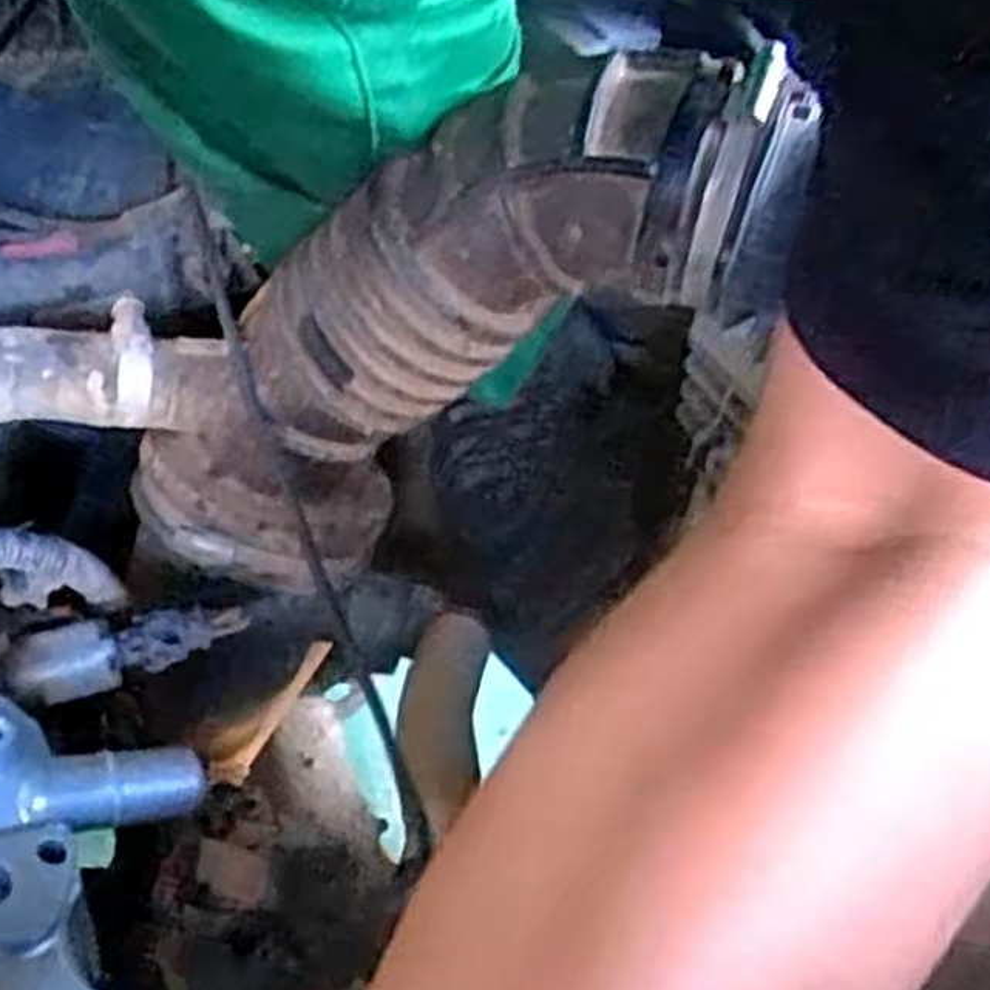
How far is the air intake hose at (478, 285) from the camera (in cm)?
44.4
